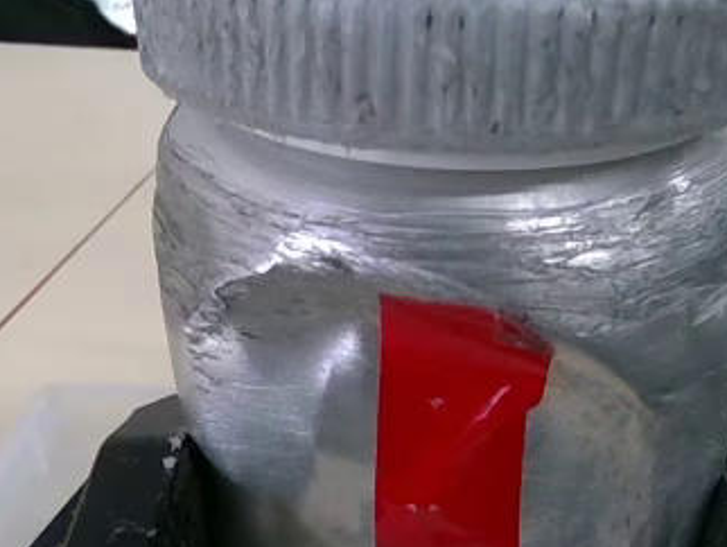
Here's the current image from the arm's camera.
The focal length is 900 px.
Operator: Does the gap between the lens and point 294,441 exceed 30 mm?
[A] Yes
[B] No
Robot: A
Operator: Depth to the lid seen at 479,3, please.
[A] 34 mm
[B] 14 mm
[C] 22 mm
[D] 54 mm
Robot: D
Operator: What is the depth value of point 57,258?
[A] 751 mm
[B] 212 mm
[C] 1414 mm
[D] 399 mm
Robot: D
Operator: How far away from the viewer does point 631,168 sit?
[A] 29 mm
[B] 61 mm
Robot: B
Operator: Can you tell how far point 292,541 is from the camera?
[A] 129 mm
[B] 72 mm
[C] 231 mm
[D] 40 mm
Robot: B
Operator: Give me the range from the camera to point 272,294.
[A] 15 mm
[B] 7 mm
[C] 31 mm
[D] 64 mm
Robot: D
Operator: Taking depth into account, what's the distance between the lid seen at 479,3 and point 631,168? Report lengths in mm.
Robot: 16 mm
